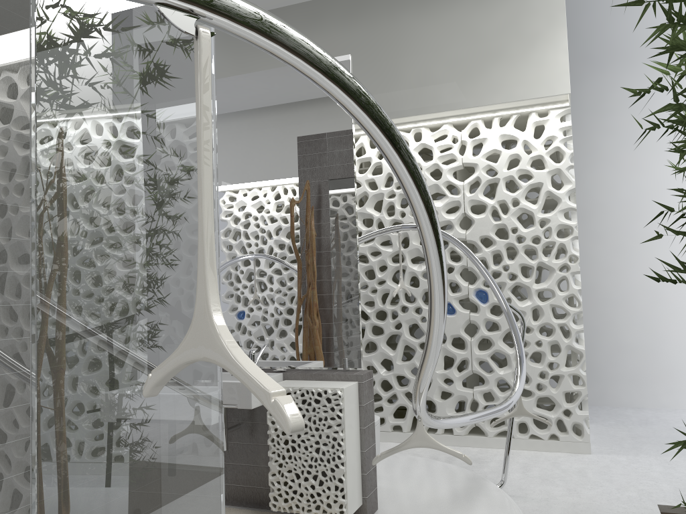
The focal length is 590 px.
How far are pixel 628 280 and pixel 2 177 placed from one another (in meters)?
7.21

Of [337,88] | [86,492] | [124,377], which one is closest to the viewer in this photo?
[337,88]

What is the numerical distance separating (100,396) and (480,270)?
137 inches

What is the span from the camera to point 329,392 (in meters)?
3.30

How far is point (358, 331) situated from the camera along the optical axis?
3.67m

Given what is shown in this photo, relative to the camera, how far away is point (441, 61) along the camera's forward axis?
545cm

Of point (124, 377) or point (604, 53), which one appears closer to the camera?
point (124, 377)

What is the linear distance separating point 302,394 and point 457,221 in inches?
109

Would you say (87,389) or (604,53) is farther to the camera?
(604,53)

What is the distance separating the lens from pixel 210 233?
86 cm

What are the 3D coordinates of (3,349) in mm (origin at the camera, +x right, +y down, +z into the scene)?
(-825, 224, 1442)

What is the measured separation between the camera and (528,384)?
546cm

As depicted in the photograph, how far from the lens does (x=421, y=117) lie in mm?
5759

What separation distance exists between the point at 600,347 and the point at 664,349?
69 cm

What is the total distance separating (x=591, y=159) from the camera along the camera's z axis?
7431mm

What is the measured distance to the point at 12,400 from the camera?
1423mm

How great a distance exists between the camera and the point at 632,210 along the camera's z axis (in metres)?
7.24

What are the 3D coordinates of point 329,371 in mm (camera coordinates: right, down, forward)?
(-85, 713, 3687)

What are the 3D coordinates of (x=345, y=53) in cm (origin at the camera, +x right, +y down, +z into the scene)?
(2, -199, 580)

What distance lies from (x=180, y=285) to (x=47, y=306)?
53 centimetres

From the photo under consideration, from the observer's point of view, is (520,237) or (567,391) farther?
(520,237)

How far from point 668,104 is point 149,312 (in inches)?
79.5

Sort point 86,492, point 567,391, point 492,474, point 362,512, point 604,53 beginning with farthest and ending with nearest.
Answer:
point 604,53 > point 567,391 > point 492,474 > point 362,512 > point 86,492
